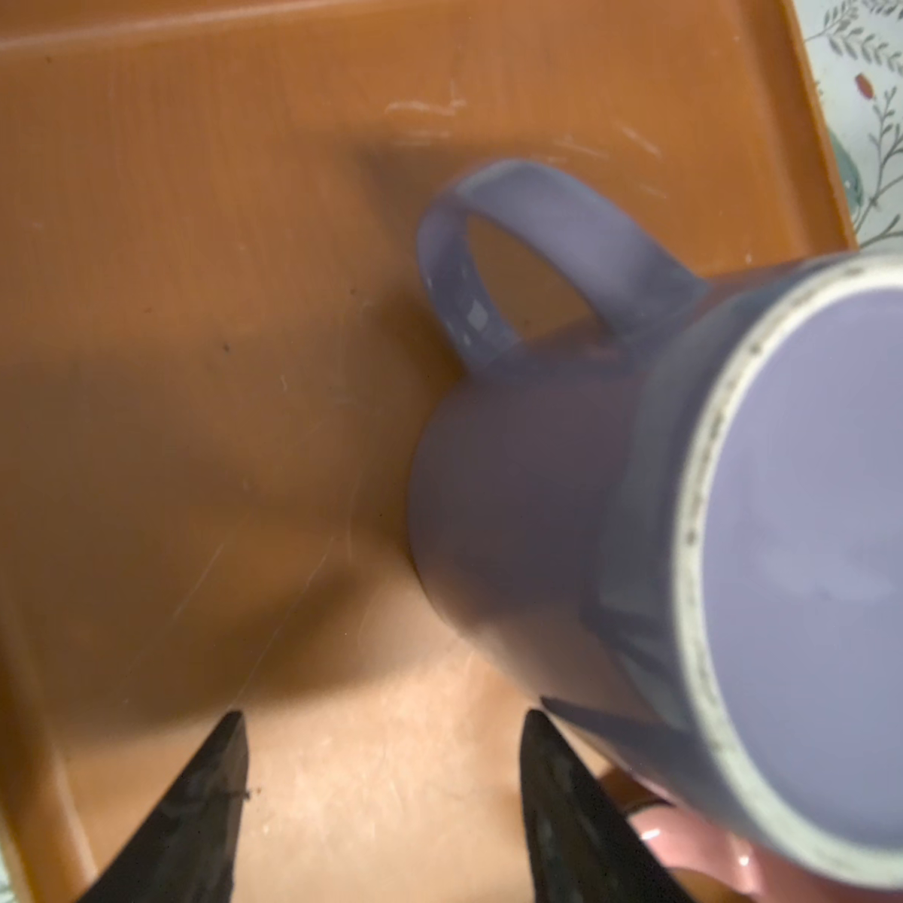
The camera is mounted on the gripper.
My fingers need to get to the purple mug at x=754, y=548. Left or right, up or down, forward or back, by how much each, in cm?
Right 5 cm, up 5 cm, back 1 cm
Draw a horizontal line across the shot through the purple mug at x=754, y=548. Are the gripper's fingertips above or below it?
Below
